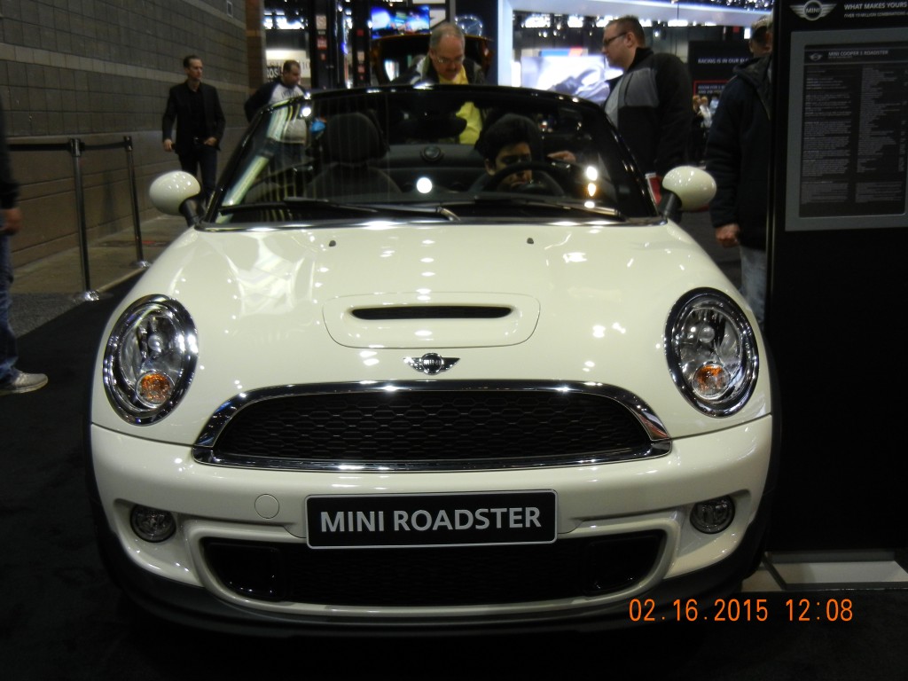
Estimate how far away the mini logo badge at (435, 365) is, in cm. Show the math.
Endpoints: (406, 361), (457, 361)
Physical size ~ 10.9 cm
Size in pixels = 457 - 406 = 51 px
Focal length ~ 1020 px
Depth = focal length * physical size / size in pixels = 1020 * 10.9 / 51 = 218.0 cm
